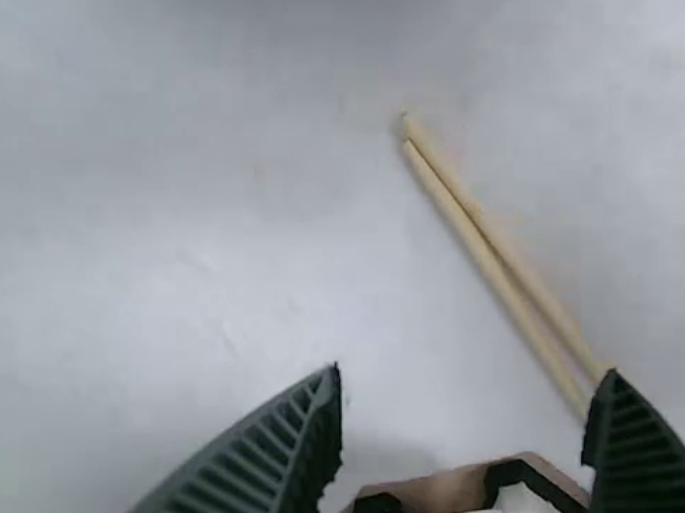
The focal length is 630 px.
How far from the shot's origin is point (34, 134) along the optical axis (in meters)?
0.199

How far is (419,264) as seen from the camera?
20.8cm

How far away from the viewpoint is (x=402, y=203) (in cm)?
20.0

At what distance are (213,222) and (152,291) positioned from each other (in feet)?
0.108

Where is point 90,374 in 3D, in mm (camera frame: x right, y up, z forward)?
(-89, -42, 230)

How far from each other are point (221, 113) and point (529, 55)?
0.301ft

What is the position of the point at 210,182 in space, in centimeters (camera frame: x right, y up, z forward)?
(-4.1, 2.3, 20.1)

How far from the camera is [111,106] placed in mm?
195

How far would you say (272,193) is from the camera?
201mm

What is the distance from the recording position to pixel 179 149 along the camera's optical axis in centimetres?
19.8

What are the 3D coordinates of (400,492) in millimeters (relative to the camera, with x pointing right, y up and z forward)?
(22, -91, 243)

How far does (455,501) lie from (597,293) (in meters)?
0.099

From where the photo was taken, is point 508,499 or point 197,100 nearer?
point 197,100

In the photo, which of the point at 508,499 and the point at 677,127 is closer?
the point at 677,127

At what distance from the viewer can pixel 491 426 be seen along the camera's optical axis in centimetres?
23.0

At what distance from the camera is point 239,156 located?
0.198 metres

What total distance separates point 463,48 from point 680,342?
0.409 ft

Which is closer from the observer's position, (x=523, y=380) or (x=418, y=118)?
(x=418, y=118)

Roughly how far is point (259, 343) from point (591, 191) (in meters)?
0.121

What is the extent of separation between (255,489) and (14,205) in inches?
6.00

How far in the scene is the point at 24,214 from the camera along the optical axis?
209 mm
